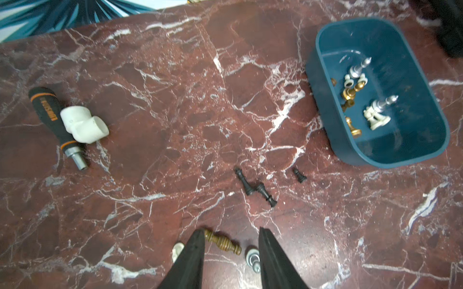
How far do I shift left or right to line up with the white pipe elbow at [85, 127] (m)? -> 0.233 m to the left, roughly.
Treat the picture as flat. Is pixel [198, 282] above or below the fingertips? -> In the picture, pixel [198, 282] is below the fingertips.
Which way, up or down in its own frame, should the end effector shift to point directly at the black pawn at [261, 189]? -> It's down.
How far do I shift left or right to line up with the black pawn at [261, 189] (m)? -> 0.050 m to the right, roughly.
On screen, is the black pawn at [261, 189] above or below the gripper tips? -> The black pawn at [261, 189] appears above the gripper tips in the photo.
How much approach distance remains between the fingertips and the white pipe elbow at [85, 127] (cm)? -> Roughly 18.1 cm.
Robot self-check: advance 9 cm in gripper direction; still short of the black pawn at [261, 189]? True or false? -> True.
